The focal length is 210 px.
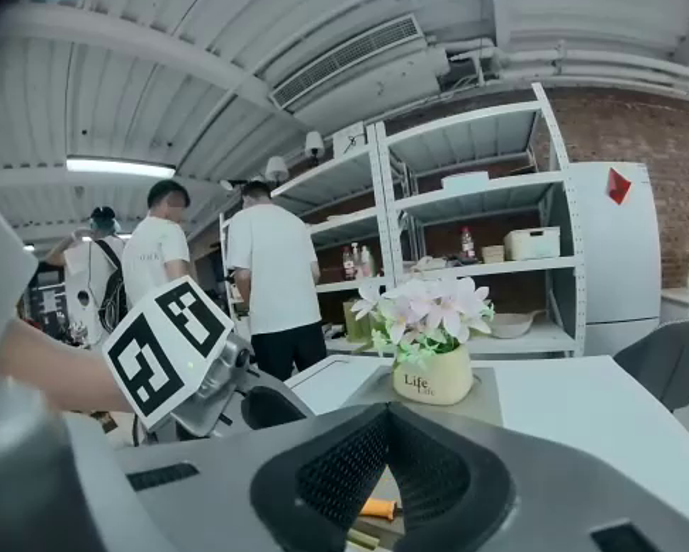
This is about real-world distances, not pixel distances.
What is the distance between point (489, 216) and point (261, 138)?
8.812 ft

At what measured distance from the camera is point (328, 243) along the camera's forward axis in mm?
2164

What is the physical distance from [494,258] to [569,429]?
0.947 m

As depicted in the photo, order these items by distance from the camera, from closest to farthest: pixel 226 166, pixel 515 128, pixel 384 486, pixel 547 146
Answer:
pixel 384 486 < pixel 515 128 < pixel 547 146 < pixel 226 166

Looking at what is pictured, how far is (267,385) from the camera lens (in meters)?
0.196

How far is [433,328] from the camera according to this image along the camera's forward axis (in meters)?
0.228

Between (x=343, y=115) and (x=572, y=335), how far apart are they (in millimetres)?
2400

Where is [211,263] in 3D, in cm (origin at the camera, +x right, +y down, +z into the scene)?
(-196.1, -21.4, 303.7)

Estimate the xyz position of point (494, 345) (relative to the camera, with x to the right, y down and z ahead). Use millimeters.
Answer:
(755, 349, 885)

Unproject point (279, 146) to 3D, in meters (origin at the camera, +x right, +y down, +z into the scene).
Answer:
(-0.894, -1.703, 2.679)

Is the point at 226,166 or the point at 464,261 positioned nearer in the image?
the point at 464,261

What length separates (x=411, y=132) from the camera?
1.095 metres

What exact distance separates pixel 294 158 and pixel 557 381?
9.588ft

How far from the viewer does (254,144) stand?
8.302ft

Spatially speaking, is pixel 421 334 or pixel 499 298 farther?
pixel 499 298

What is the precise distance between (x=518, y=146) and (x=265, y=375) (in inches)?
74.75

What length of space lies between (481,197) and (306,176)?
1.210 metres

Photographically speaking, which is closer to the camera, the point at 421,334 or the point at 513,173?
the point at 421,334

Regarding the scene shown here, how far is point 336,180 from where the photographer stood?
169.0 cm

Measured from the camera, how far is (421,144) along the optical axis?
3.968 feet

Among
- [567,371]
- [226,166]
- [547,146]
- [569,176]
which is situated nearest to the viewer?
[567,371]

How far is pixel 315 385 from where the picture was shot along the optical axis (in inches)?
19.70

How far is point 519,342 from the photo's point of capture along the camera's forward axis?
32.28 inches
